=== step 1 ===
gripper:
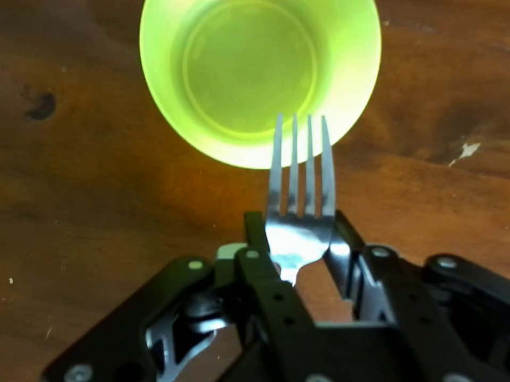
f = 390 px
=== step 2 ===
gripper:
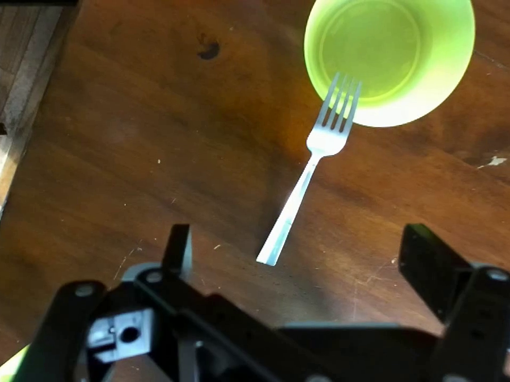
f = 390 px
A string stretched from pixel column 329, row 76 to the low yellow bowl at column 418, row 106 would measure 7.5 centimeters.
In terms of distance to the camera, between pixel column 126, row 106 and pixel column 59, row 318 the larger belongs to pixel column 126, row 106.
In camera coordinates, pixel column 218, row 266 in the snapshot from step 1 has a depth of 12.7 centimeters.
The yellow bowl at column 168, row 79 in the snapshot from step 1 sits 20.9 centimeters from the camera.
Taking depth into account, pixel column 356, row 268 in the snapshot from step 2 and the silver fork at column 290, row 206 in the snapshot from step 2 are 9.2 centimeters apart.
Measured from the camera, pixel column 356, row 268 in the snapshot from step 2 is 38.0 centimeters away.
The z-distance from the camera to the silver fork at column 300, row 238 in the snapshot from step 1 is 15.8 centimeters.
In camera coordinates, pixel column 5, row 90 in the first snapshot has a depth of 22.1 centimeters.
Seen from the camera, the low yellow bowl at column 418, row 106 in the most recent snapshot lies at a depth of 31.2 centimeters.
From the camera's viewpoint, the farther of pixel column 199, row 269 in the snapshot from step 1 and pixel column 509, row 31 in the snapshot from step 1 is pixel column 509, row 31 in the snapshot from step 1.
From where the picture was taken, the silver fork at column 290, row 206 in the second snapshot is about 35.2 centimeters away.
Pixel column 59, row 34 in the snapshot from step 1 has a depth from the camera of 22.3 centimeters.
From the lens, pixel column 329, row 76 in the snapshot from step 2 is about 33.9 centimeters away.
